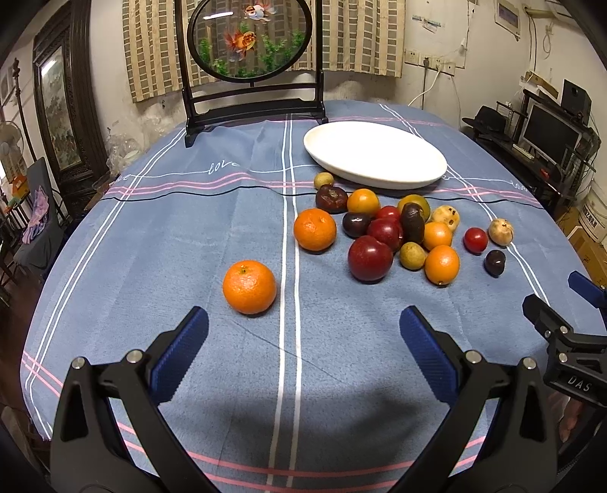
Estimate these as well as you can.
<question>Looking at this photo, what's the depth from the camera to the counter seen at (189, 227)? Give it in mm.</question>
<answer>About 269 mm from the camera.</answer>
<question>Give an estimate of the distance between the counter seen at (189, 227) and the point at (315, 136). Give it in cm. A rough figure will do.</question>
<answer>Best guess: 28 cm.</answer>
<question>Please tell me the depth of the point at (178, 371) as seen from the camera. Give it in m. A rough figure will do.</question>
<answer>I'd say 0.07 m.</answer>
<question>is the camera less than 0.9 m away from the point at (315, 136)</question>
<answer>yes</answer>
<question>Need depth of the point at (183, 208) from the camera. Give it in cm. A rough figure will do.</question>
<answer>The camera is 30 cm from the point at (183, 208).</answer>
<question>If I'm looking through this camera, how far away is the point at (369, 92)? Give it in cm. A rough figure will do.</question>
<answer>It's about 103 cm away.</answer>
